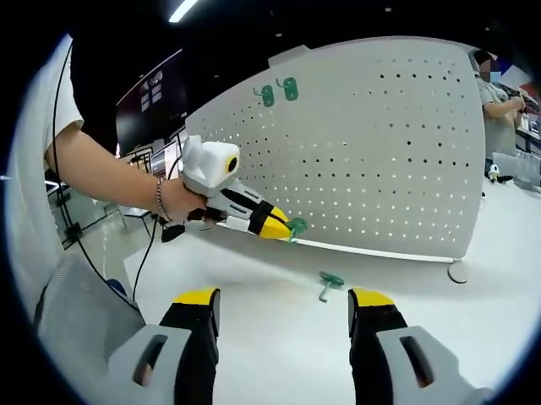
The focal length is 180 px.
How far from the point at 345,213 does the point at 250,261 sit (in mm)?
215

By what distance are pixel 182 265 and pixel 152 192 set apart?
22.9 centimetres

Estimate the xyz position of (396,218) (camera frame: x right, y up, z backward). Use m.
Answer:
(0.192, -0.021, -0.254)

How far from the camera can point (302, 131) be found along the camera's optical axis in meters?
0.290

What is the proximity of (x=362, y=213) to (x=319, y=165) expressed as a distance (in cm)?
11.1

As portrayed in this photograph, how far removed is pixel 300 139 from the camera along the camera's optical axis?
299 mm

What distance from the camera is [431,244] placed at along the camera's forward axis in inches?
8.84

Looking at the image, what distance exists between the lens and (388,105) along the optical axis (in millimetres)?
194

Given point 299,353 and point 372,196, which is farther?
point 372,196

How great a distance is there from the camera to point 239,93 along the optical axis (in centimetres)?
32.4

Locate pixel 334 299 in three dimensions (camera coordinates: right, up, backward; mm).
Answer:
(79, -139, -231)

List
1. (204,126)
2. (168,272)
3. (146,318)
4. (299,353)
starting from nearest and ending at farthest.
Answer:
(299,353) < (146,318) < (168,272) < (204,126)

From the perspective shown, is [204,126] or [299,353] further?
[204,126]

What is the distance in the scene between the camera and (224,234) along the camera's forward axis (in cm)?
50.5

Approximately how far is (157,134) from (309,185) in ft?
2.471

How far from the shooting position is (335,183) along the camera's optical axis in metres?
0.296

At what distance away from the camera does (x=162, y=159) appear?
77.7 centimetres

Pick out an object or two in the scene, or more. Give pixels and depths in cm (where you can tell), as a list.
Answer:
- pegboard (380, 151): 23.0 cm
- white table (279, 337): 18.8 cm
- person (499, 93)
- green hook (297, 226): 25.6 cm
